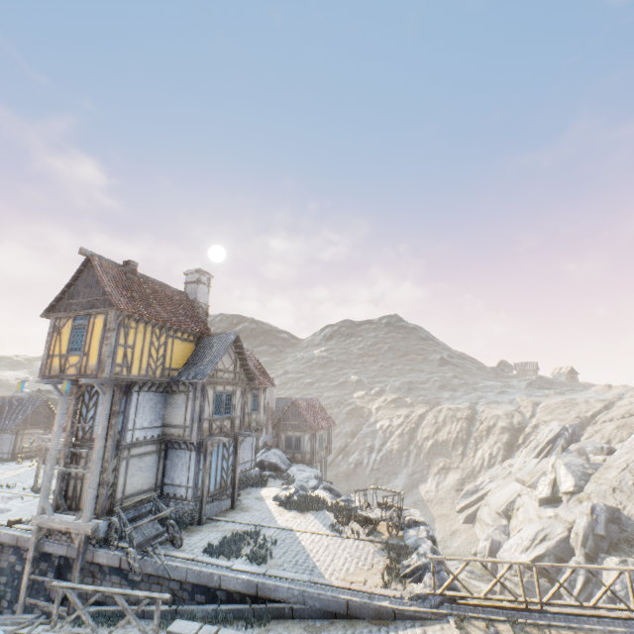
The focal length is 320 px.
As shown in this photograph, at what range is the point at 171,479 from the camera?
55.2ft

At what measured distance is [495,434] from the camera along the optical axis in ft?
171

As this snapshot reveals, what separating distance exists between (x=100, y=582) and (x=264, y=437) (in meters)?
18.7

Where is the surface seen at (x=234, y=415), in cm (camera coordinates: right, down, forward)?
(-499, 594, 1911)

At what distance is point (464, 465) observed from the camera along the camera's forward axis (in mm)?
48031

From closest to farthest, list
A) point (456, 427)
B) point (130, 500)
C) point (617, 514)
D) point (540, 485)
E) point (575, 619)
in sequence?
1. point (575, 619)
2. point (130, 500)
3. point (617, 514)
4. point (540, 485)
5. point (456, 427)

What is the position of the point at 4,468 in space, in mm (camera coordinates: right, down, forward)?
(-27498, 13292, 27891)

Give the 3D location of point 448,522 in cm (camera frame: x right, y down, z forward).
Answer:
(1558, 2440, 3762)

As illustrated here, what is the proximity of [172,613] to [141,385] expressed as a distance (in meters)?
9.31

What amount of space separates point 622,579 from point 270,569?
2395cm

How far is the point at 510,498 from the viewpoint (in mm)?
34281

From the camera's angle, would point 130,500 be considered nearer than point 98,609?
No

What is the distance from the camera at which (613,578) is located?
927 cm

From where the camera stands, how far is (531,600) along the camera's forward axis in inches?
369

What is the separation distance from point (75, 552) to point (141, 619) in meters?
4.11

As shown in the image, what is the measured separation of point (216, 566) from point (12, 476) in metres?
24.2

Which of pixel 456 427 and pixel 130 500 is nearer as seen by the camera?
pixel 130 500

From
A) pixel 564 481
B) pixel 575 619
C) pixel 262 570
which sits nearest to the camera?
pixel 575 619

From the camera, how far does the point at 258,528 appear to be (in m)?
15.4

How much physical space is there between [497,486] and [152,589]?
40983 millimetres

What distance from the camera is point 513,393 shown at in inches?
2997

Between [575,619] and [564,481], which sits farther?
[564,481]

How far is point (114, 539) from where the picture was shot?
13070 millimetres
